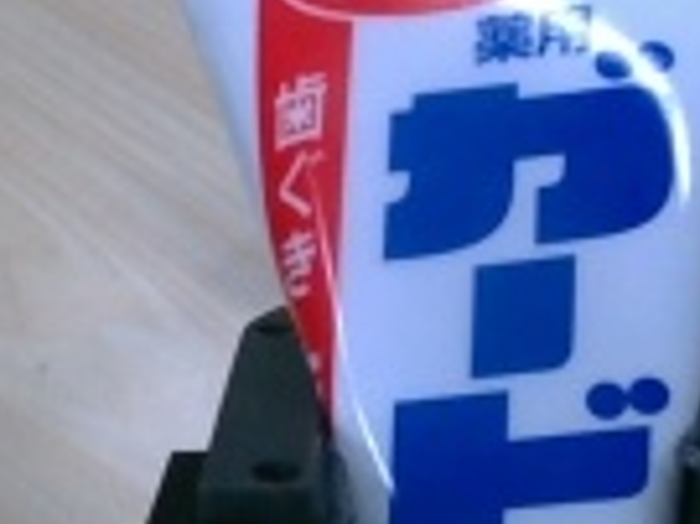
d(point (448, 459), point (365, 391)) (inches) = 0.3
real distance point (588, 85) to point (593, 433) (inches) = 1.0
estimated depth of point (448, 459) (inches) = 3.2
